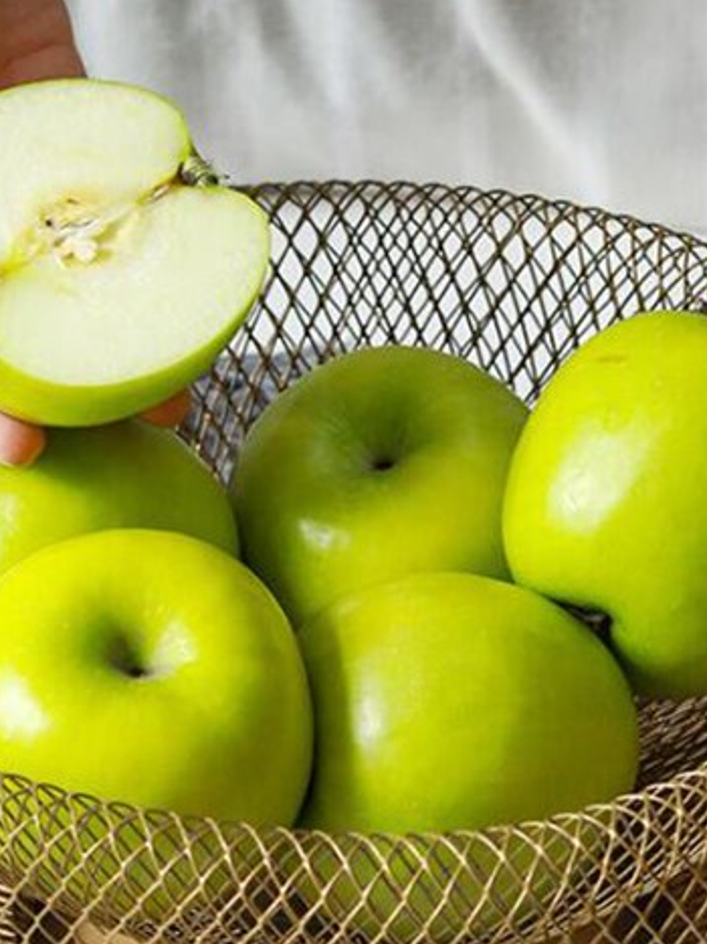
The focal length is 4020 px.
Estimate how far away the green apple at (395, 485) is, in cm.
87.5
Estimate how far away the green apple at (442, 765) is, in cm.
79.5
